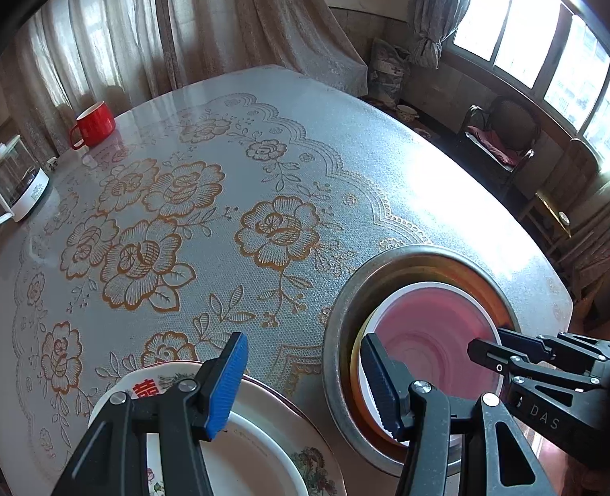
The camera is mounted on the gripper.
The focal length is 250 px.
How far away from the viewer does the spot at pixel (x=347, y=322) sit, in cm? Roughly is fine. 15 cm
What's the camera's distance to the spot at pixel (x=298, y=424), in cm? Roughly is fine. 12 cm
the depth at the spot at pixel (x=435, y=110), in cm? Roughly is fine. 189 cm
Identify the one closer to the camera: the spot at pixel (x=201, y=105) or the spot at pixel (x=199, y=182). The spot at pixel (x=199, y=182)
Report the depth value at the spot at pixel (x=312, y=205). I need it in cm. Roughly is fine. 27 cm
